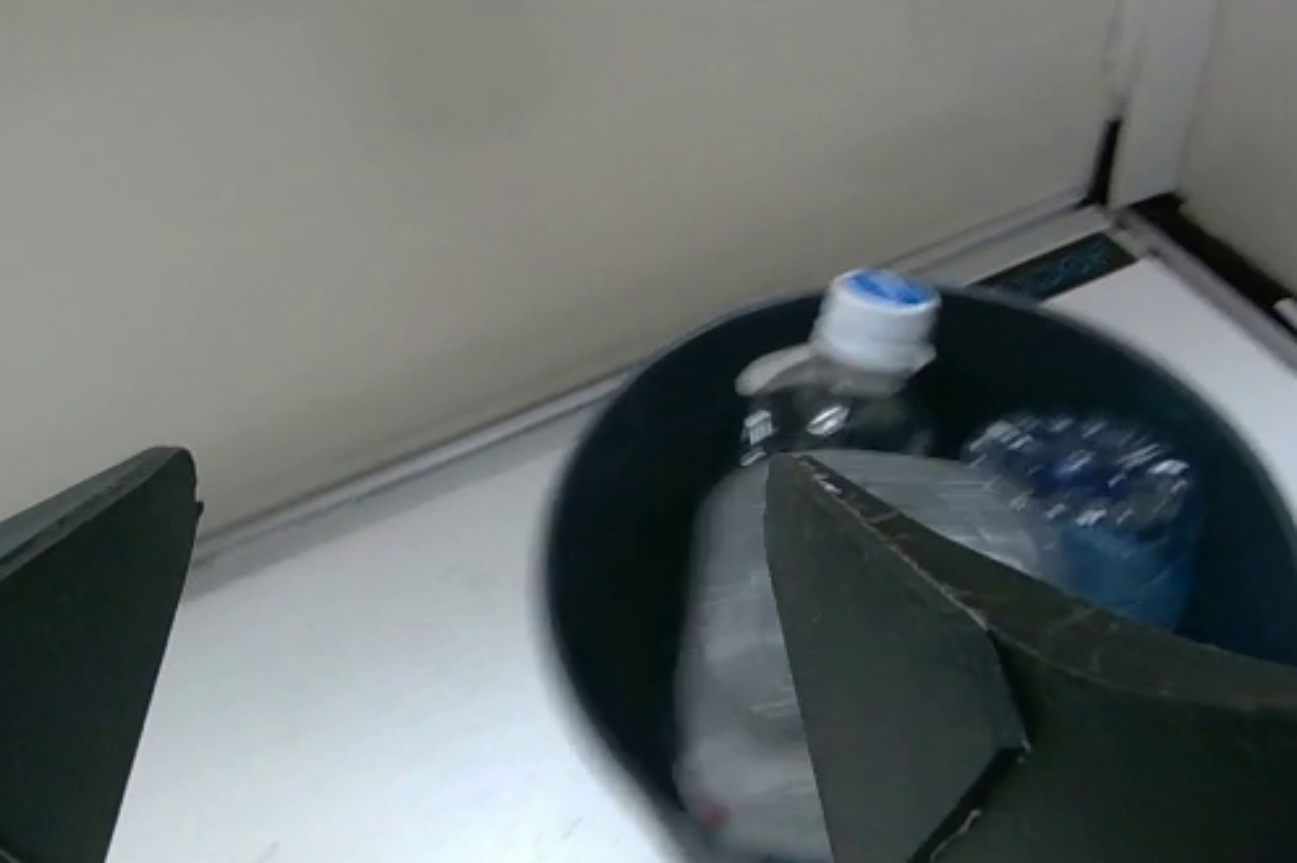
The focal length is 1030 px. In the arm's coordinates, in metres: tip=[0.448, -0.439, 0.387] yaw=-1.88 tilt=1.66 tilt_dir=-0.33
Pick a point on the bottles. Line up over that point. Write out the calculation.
Bottles: pixel (845, 364)
Spot straight below the gripper: below the picture
Gap right in the picture: about 0.082 m
Gap up in the picture: about 0.121 m
Picture right, in the arm's axes = (cos(yaw), sin(yaw)) = (cos(-1.88), sin(-1.88)) = (-0.304, -0.953)
Picture up, in the arm's axes = (-sin(yaw), cos(yaw)) = (0.953, -0.304)
Move = gap right * picture right + gap up * picture up = 0.082 * (-0.304, -0.953) + 0.121 * (0.953, -0.304) = (0.090, -0.115) m
New position = tip + move = (0.448, -0.439) + (0.090, -0.115) = (0.538, -0.554) m
Distance to move = sqrt(0.090^2 + (-0.115)^2) = 0.146 m
Already lined up (within 0.02 m)? 0.146 >= 0.02, so no
